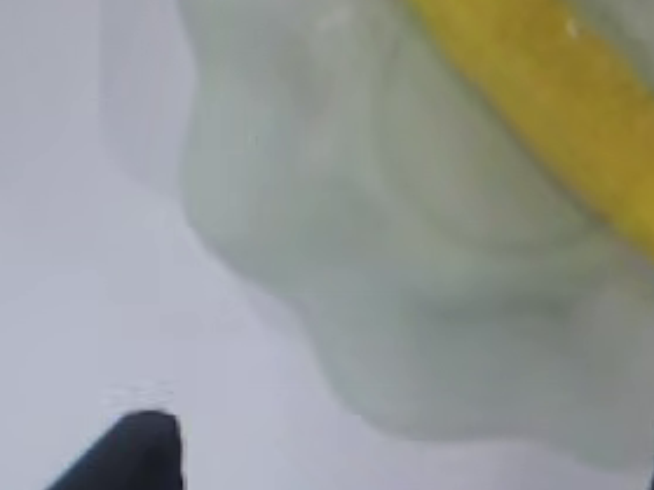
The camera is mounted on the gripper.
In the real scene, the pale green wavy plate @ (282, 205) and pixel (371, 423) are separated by 7 centimetres, point to point.
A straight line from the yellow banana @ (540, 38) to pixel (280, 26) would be 8 centimetres long.
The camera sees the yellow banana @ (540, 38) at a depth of 33 centimetres.
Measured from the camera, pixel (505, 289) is 35 centimetres away.
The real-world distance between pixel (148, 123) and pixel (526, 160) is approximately 12 centimetres.
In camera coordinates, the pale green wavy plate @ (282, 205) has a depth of 35 centimetres.
